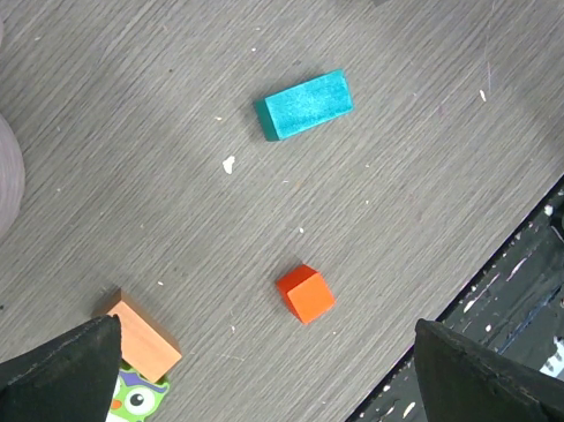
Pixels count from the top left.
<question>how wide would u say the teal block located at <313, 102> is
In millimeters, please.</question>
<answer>24 mm.</answer>
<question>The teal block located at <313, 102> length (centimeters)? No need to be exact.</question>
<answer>5 cm.</answer>
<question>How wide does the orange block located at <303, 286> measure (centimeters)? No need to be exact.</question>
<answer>3 cm.</answer>
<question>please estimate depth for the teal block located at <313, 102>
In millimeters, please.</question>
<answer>281 mm.</answer>
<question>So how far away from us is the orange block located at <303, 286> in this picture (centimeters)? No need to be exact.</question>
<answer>31 cm.</answer>
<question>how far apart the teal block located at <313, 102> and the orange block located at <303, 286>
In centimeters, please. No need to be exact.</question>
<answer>11 cm.</answer>
